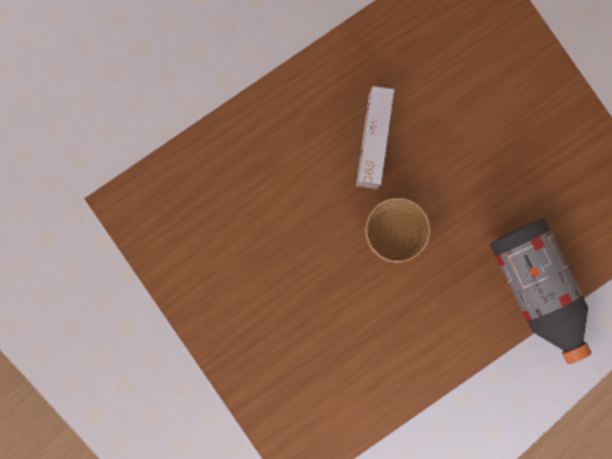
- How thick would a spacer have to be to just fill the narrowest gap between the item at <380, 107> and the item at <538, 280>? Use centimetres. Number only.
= 13.7
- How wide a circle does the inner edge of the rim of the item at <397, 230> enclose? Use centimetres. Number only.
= 6.6
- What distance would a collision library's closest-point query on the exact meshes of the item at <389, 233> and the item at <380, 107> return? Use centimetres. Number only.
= 1.9
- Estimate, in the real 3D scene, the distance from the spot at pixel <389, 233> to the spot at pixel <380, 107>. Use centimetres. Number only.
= 14.1
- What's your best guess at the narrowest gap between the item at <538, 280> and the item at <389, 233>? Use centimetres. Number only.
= 7.0
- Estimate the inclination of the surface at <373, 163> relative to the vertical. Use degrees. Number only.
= 90
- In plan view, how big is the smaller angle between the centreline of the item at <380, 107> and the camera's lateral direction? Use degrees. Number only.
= 82
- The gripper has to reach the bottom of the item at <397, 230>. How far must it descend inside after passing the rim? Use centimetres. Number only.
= 4.6
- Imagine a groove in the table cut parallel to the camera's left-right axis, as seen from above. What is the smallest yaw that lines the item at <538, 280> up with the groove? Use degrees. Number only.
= 64
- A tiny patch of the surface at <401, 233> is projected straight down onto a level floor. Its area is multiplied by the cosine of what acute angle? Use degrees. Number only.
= 0
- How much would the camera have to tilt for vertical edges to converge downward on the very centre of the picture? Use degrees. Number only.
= 5
